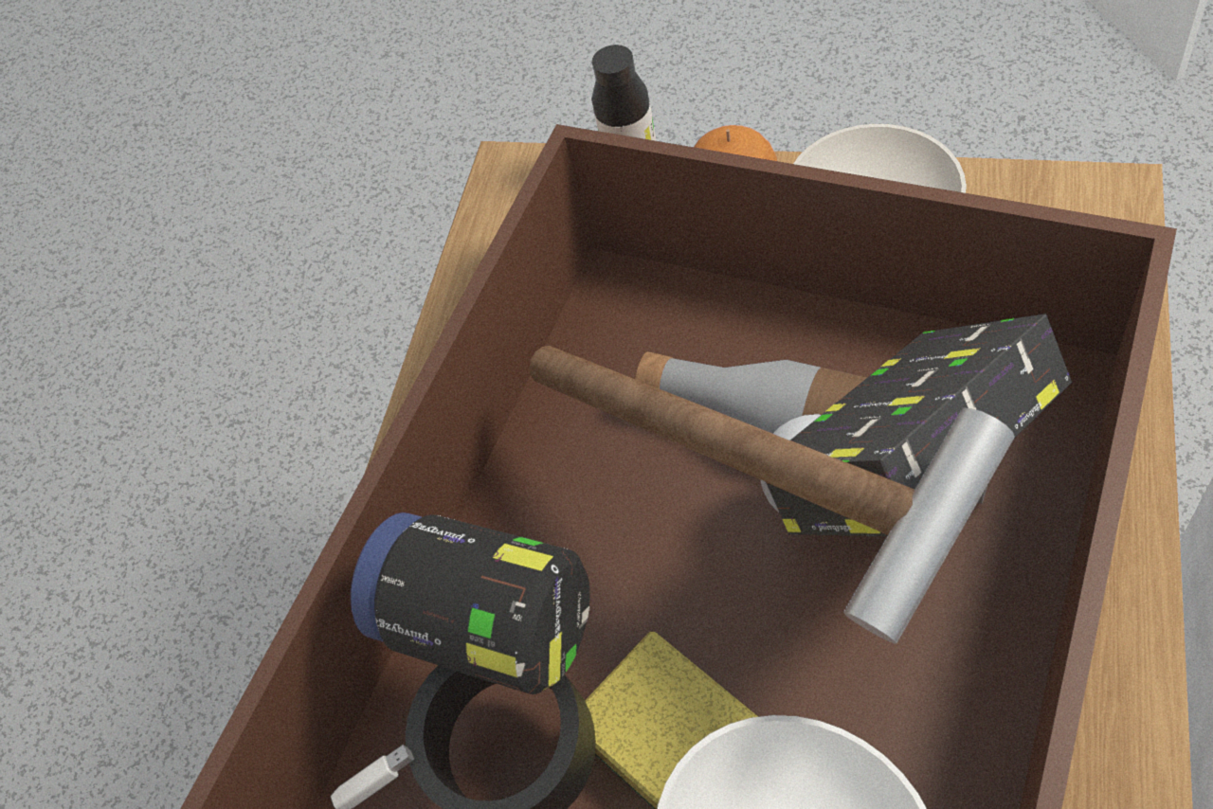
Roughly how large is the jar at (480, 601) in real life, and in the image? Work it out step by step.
Real size ≈ 12.5 cm
Edge pixels: (356, 566), (584, 631)
Apparent size = √((584 − 356)² + (631 − 566)²) = 237 px
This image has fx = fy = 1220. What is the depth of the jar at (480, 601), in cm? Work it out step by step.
Distance from the camera = focal length × real size ÷ apparent size = 1220 × 12.5 ÷ 237 = 64.3 cm
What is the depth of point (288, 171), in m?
2.037
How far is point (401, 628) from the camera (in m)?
0.624
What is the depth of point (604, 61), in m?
0.875
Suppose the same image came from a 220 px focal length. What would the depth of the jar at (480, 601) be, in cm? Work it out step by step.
Distance from the camera = focal length × real size ÷ apparent size = 220 × 12.5 ÷ 237 = 11.6 cm
